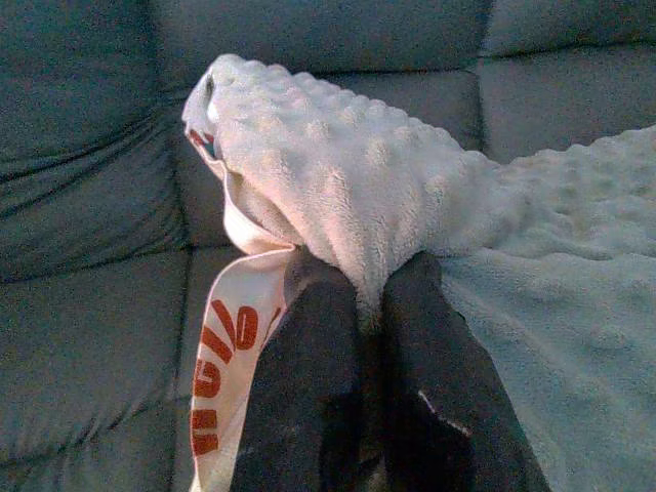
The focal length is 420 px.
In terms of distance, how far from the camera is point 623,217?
0.14 m

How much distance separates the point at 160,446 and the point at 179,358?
0.336ft

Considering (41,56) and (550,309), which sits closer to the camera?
(550,309)

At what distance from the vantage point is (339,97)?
0.16m

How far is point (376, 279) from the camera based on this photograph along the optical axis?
82mm

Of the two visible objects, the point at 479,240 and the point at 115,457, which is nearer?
the point at 479,240

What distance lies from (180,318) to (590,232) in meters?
0.50

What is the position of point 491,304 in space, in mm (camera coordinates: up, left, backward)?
(-15, -40, -103)

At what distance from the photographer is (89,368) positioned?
1.592ft

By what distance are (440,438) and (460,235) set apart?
0.199 ft

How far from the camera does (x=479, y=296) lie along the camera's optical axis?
103mm

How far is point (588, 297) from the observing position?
104 millimetres

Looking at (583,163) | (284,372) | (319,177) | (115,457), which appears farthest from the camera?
(115,457)

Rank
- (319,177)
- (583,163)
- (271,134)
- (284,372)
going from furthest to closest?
1. (583,163)
2. (271,134)
3. (319,177)
4. (284,372)

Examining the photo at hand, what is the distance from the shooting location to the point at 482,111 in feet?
2.26

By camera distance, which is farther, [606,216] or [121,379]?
[121,379]

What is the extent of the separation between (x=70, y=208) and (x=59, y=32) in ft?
0.71

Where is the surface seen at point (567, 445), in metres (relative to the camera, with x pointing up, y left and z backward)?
(-0.040, -0.048, -0.084)

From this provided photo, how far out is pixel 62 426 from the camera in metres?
0.43

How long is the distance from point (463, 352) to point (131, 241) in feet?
2.03

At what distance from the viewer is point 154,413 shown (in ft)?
1.45

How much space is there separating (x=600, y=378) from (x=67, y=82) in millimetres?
631

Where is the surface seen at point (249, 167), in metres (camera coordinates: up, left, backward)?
(0.020, 0.021, -0.106)
